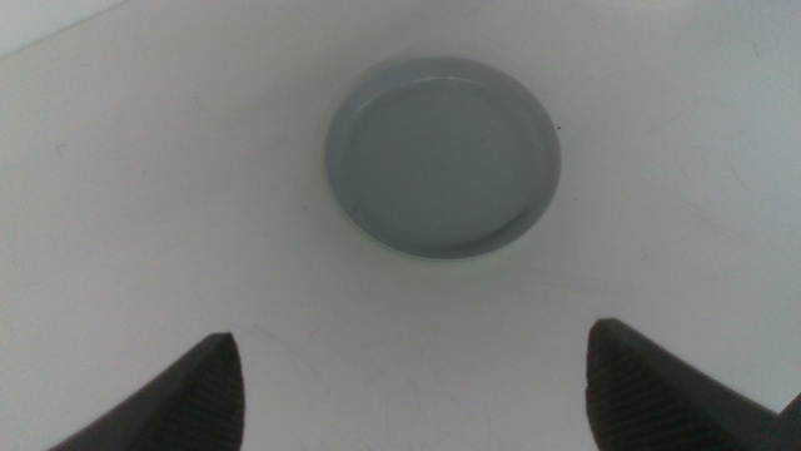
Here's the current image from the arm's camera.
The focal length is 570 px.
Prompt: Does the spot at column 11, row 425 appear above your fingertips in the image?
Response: no

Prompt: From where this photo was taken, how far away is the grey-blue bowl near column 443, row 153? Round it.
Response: ~48 centimetres

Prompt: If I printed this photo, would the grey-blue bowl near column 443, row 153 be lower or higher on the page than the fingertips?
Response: higher

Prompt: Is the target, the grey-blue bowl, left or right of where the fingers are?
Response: right

